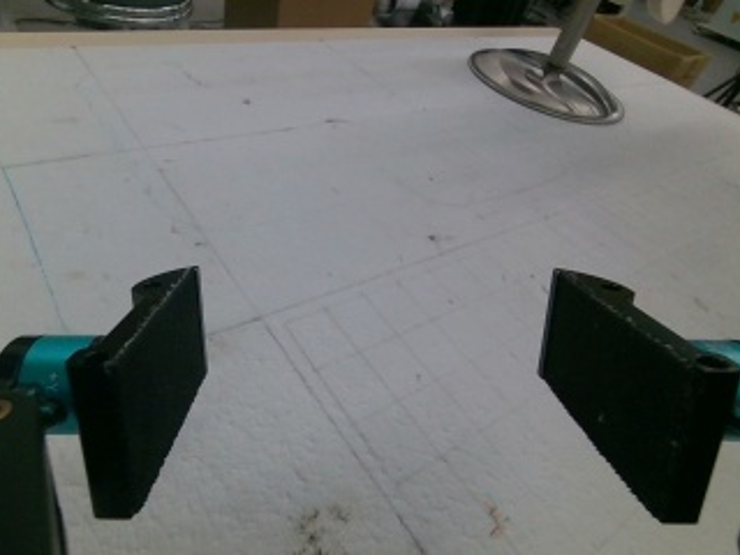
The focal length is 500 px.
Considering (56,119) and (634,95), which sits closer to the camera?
(56,119)

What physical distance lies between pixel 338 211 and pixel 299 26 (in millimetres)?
1702

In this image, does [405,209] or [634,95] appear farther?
[634,95]

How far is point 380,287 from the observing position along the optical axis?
224 mm

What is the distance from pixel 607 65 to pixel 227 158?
0.525 meters

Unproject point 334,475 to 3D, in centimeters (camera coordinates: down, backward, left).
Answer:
(6.1, -15.5, 1.1)

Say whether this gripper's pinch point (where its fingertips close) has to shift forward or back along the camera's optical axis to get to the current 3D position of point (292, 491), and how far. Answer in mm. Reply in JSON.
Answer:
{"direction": "forward", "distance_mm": 34}

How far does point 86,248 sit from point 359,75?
27.3 centimetres

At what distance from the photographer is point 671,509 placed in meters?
0.074

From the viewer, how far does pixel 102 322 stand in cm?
17.1

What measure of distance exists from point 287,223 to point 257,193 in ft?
0.087

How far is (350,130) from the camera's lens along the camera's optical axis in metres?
0.325

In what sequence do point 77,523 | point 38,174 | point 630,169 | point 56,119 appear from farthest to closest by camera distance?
1. point 630,169
2. point 56,119
3. point 38,174
4. point 77,523

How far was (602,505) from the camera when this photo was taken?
0.573 feet

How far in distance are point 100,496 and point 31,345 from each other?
2.6 cm

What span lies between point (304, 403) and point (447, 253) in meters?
0.118

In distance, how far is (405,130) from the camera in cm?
34.5

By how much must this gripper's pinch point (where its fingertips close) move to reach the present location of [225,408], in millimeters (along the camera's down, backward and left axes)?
(35, -47, 47)

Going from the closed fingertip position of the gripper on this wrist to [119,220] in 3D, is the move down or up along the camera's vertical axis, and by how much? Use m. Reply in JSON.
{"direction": "up", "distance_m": 0.032}

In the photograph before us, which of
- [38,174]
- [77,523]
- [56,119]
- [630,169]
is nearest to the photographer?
[77,523]

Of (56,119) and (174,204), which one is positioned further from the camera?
(56,119)

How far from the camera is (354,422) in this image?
0.171 m

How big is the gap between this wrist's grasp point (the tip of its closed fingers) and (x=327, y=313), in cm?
9.2

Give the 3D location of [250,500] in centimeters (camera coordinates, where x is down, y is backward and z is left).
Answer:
(6.5, -14.2, 3.5)

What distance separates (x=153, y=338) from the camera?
0.254ft

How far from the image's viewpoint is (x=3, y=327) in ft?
0.521

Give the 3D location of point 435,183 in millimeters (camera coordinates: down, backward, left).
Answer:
(-56, -303, -38)
